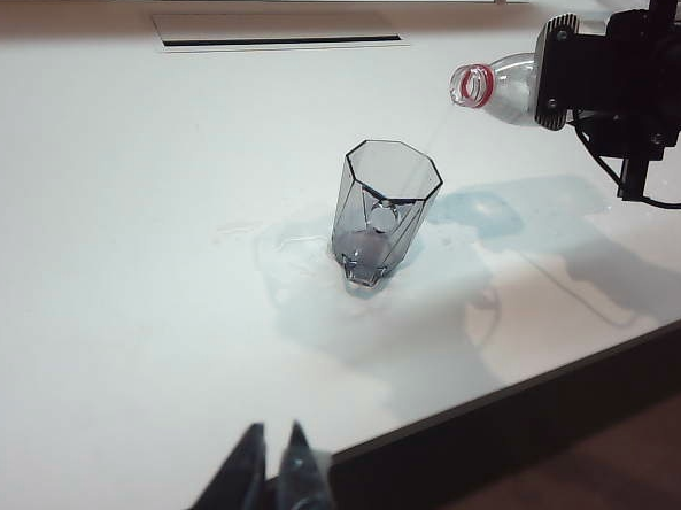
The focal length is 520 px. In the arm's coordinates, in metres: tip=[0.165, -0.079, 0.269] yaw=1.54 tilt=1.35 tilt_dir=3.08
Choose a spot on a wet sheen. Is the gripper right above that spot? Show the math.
Wet sheen: pixel (285, 260)
Going straight down, the gripper lands: below the picture
Error right in the picture: about 0.003 m
Error up in the picture: about 0.292 m
Picture right, in the arm's axes = (cos(yaw), sin(yaw)) = (cos(1.54), sin(1.54)) = (0.031, 1.000)
Picture up, in the arm's axes = (-sin(yaw), cos(yaw)) = (-1.000, 0.031)
Move = error right * picture right + error up * picture up = 0.003 * (0.031, 1.000) + 0.292 * (-1.000, 0.031) = (-0.292, 0.012) m
Goal = tip + move = (0.165, -0.079) + (-0.292, 0.012) = (-0.127, -0.067) m
Length of the move = sqrt((-0.292)^2 + 0.012^2) = 0.292 m
Lined up (within 0.02 m)? 0.292 >= 0.02, so no
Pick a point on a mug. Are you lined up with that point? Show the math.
Mug: pixel (386, 210)
Going straight down, the gripper lands: below the picture
Error right in the picture: about 0.075 m
Error up in the picture: about 0.269 m
Picture right, in the arm's axes = (cos(yaw), sin(yaw)) = (cos(1.54), sin(1.54)) = (0.031, 1.000)
Picture up, in the arm's axes = (-sin(yaw), cos(yaw)) = (-1.000, 0.031)
Move = error right * picture right + error up * picture up = 0.075 * (0.031, 1.000) + 0.269 * (-1.000, 0.031) = (-0.267, 0.083) m
Goal = tip + move = (0.165, -0.079) + (-0.267, 0.083) = (-0.102, 0.004) m
Length of the move = sqrt((-0.267)^2 + 0.083^2) = 0.280 m
Lined up (within 0.02 m)? 0.280 >= 0.02, so no
